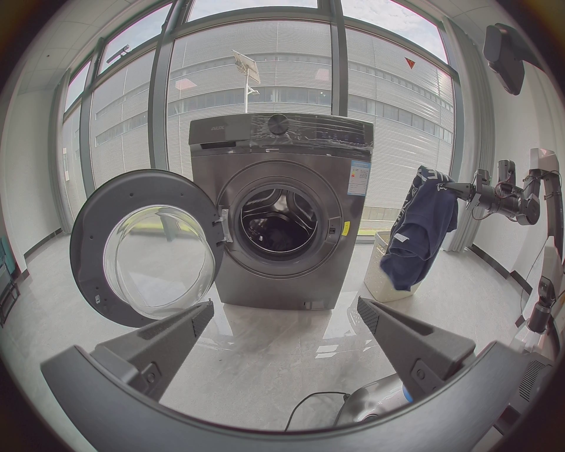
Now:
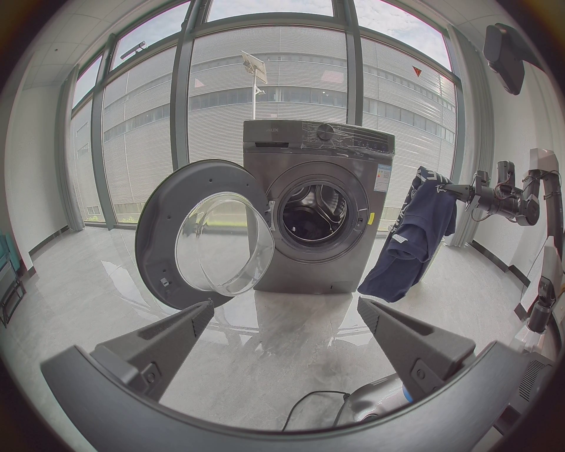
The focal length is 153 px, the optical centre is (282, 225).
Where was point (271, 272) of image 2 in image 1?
[235, 285]
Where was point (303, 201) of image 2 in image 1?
[275, 206]
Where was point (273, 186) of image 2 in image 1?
[225, 192]
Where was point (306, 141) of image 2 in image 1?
[255, 137]
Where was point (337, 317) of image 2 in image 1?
[309, 338]
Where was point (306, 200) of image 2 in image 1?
[279, 205]
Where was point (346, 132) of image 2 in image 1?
[306, 123]
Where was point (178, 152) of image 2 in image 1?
[156, 156]
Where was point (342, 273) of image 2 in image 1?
[316, 288]
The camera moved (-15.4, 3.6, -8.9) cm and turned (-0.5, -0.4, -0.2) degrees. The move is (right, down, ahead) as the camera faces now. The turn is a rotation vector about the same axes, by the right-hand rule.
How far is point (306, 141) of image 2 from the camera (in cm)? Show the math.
Match in image 1: (255, 137)
Lens distortion: too large to triangulate
Depth ≈ 49.1 cm
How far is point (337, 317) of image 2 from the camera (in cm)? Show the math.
Match in image 1: (309, 338)
Lens distortion: too large to triangulate
Depth ≈ 67.4 cm
